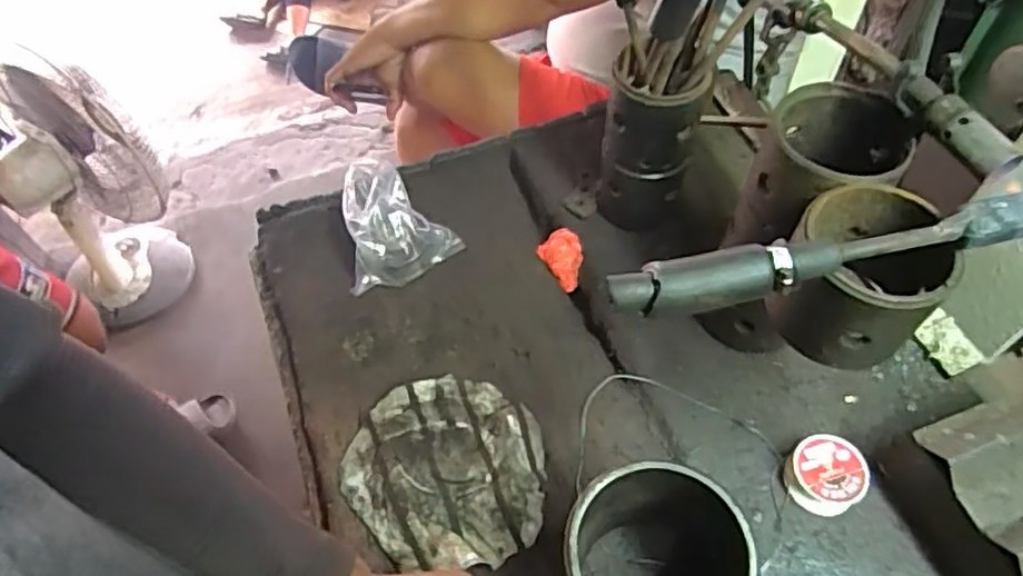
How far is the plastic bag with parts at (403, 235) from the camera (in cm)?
67.2
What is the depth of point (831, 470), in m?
0.519
